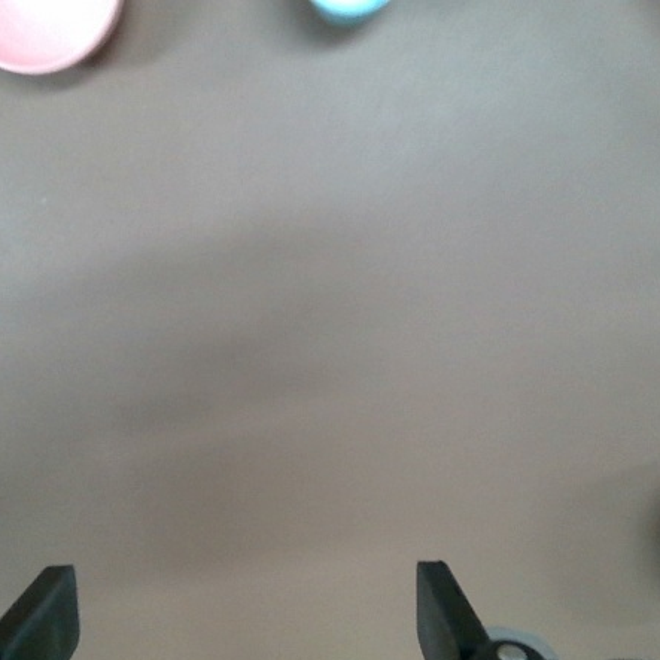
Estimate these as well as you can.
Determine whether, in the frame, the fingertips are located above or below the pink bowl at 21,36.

In the frame, the fingertips are below the pink bowl at 21,36.

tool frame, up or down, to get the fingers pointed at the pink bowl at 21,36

It's up in the gripper's frame.

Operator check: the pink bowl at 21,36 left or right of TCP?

Easy: left.

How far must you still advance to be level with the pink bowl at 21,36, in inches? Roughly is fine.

The pink bowl at 21,36: 11 inches.

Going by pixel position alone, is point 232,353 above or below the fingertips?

In the shot, point 232,353 is above the fingertips.

